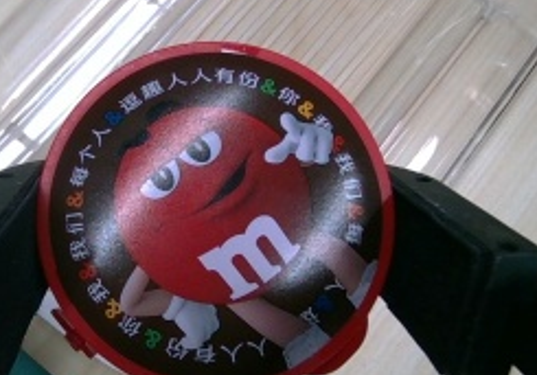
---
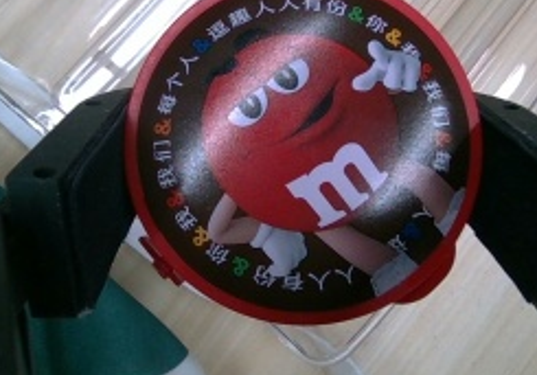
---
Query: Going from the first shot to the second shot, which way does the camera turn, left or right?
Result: left
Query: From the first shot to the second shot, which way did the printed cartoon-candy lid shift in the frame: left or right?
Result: right
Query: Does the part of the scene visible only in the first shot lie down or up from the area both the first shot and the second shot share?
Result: up
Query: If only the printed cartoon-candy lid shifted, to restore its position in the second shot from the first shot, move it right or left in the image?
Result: right
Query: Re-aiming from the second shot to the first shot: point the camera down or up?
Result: up
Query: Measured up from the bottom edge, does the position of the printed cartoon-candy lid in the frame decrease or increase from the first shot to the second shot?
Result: increase
